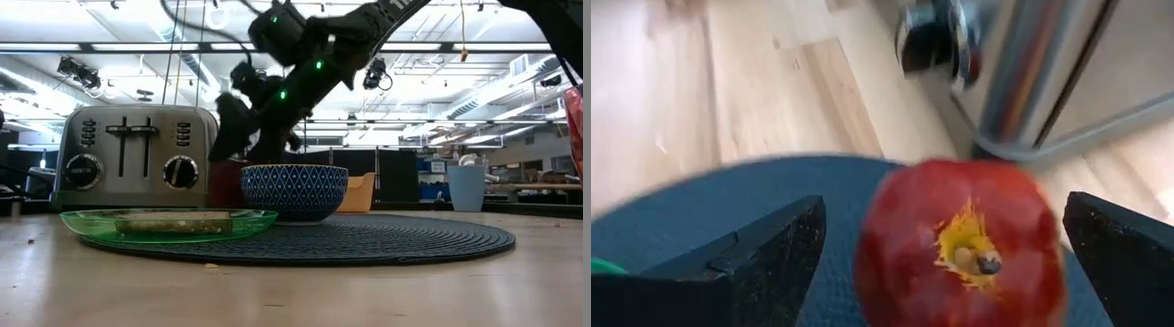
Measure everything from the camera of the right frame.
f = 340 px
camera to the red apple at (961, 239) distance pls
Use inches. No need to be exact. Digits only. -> 4
